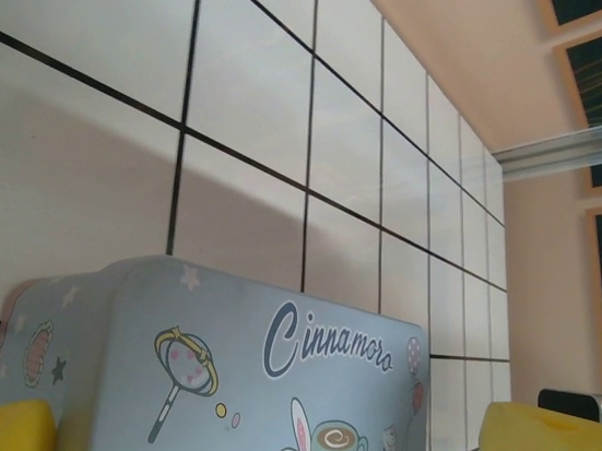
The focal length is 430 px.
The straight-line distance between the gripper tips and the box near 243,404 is 3 centimeters.
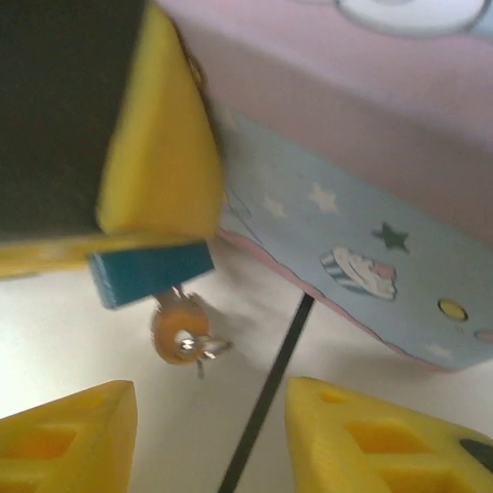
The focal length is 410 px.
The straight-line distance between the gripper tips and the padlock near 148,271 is 4 centimeters.
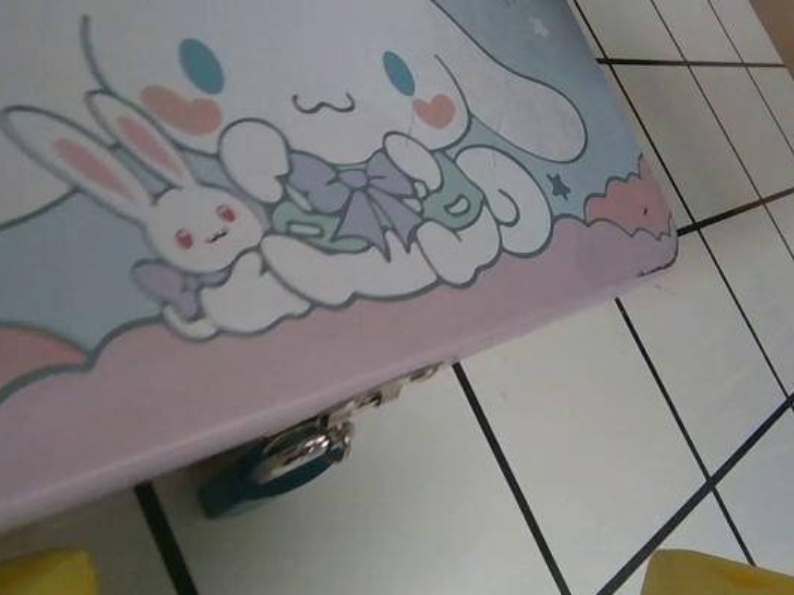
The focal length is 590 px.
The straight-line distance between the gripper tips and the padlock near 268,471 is 3 centimeters.
